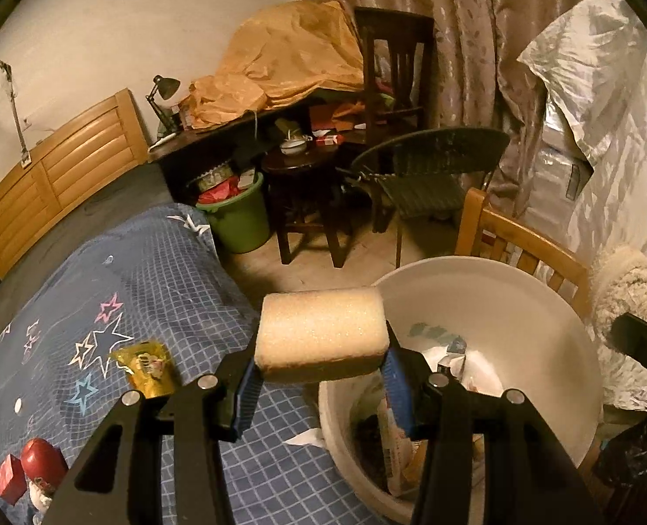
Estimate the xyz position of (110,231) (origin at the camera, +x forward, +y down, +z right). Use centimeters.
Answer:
(59.0, -9.2, -61.5)

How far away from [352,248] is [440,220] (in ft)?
1.54

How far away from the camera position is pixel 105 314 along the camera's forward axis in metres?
0.32

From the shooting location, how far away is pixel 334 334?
0.318ft

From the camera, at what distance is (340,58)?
3.104 ft

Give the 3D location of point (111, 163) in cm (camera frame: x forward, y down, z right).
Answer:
(116.5, -60.5, -128.5)

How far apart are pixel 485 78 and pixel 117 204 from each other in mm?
1506

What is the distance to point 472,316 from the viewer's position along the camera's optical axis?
29.2cm

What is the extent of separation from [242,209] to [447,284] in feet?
3.32

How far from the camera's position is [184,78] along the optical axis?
1.25 m

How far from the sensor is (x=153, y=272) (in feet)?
1.27

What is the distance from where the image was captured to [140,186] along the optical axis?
924 mm

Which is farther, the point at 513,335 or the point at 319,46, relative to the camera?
the point at 319,46

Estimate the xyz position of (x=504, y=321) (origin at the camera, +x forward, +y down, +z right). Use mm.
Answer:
(260, 70, 214)

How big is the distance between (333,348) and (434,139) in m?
0.59

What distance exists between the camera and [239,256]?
4.141ft

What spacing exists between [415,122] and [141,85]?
5.360ft

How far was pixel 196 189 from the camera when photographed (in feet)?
3.56

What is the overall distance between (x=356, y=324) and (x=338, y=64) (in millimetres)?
1243

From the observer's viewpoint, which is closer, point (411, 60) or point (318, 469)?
point (318, 469)

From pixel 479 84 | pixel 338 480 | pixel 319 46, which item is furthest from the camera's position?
pixel 319 46

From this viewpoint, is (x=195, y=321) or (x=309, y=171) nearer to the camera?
(x=195, y=321)

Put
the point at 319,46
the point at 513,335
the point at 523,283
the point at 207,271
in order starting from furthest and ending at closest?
1. the point at 319,46
2. the point at 207,271
3. the point at 513,335
4. the point at 523,283
